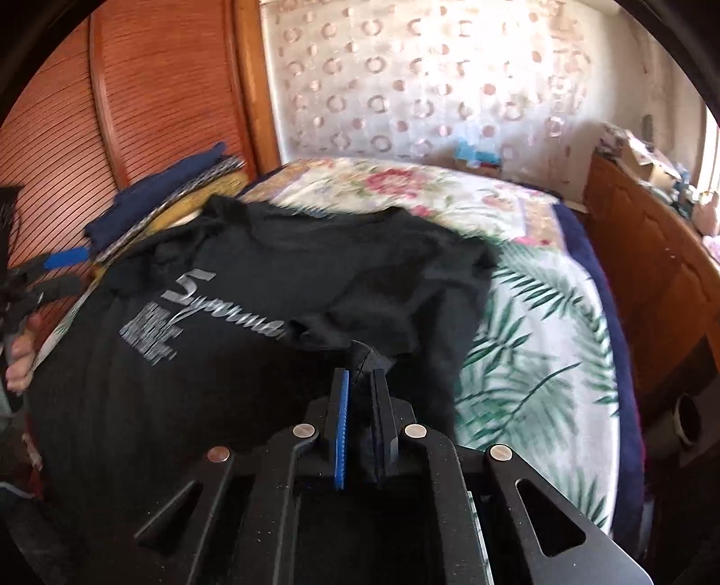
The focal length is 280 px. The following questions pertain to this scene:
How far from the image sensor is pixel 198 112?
2.430 feet

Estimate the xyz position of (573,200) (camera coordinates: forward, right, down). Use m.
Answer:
(1.466, 1.562, -0.777)

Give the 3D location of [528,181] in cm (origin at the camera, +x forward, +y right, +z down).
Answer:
(154.3, 117.8, -87.9)

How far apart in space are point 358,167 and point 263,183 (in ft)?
1.515

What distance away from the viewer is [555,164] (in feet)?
4.484

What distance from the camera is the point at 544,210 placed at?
0.927 m

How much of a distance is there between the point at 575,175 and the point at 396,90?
138.5 centimetres

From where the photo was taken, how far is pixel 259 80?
145.6cm

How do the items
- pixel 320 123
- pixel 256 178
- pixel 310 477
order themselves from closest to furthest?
pixel 310 477 → pixel 256 178 → pixel 320 123

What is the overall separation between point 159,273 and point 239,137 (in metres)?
1.137

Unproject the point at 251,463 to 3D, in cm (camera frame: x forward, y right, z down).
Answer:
(6.4, -3.0, 4.3)

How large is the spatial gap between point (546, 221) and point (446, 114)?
1139mm

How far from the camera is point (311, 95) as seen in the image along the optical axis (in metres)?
1.618

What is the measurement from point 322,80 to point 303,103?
251 millimetres

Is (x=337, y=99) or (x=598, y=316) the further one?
(x=337, y=99)

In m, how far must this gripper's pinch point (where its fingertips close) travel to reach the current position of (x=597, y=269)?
0.946

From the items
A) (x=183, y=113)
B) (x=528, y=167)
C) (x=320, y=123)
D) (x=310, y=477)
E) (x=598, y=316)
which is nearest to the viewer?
(x=310, y=477)

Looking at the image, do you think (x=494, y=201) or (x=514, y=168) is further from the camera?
(x=514, y=168)

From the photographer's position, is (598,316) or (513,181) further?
(513,181)

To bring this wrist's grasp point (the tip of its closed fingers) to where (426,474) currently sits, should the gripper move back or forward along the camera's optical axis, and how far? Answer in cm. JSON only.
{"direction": "back", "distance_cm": 6.9}

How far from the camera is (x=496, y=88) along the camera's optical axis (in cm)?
119.8

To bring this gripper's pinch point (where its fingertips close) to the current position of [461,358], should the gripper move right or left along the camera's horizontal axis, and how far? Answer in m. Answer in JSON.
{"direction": "right", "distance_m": 0.056}

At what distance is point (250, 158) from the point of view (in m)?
1.131

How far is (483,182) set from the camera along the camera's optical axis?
1.104 metres

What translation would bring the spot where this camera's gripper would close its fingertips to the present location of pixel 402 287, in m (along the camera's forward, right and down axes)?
(0.054, 0.027, -0.049)

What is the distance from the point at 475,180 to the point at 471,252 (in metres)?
1.149

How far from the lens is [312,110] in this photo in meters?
1.720
